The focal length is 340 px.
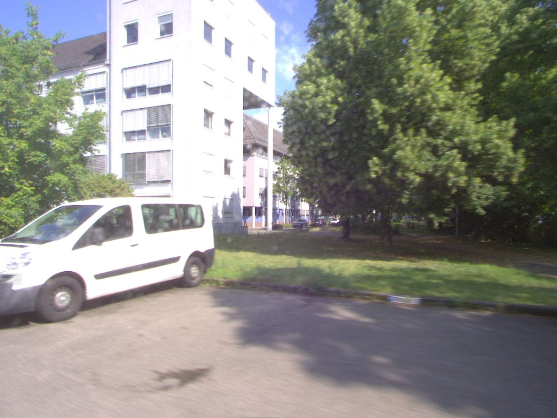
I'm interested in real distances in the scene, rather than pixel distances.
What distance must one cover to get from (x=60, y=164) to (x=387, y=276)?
11.7 meters

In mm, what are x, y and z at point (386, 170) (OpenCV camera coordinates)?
(3247, -1114, 10478)

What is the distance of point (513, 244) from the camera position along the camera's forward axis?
20.5m

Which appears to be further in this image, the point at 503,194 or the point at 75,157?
the point at 75,157

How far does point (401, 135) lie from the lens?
10416 millimetres

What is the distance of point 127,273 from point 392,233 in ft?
79.1

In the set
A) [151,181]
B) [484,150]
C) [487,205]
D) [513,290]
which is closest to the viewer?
[513,290]

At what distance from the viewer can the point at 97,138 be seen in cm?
1221

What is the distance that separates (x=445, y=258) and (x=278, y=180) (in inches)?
1690

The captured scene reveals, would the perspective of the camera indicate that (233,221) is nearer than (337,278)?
No

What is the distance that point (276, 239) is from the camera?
2348cm

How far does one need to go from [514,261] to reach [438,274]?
5.48m

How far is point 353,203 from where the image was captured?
1238 centimetres

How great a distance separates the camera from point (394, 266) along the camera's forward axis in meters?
10.7

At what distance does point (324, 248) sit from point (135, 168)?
51.4 ft

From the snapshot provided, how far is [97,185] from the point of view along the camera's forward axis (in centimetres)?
1999

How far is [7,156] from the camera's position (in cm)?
1104

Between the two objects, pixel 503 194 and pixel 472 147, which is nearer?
pixel 472 147

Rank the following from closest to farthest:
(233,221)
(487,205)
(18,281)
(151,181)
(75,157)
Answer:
(18,281) < (487,205) < (75,157) < (151,181) < (233,221)

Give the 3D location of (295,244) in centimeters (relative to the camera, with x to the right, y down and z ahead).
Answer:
(96, 192, 1951)

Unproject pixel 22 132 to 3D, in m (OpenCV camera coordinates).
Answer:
(-8.61, -2.47, 11.18)

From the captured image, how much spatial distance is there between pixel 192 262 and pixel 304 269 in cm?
298

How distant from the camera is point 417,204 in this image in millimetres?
10901
